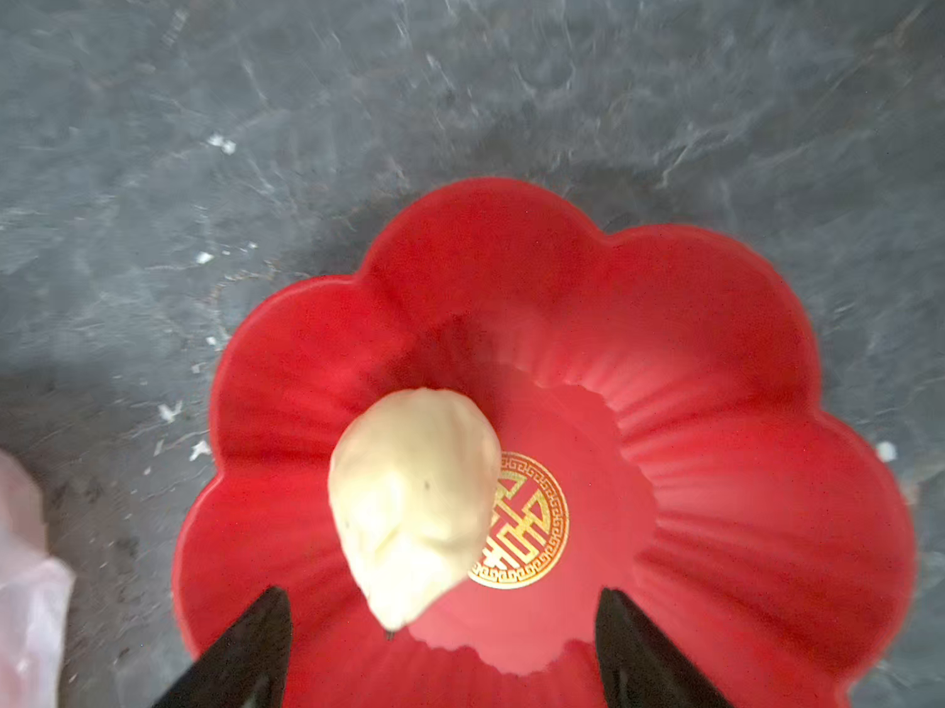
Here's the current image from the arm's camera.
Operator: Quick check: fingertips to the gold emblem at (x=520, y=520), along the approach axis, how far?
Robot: 8.4 centimetres
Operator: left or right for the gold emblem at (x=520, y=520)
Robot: Right
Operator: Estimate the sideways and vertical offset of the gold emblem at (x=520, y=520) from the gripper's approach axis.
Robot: Right 3.7 centimetres, down 6.2 centimetres
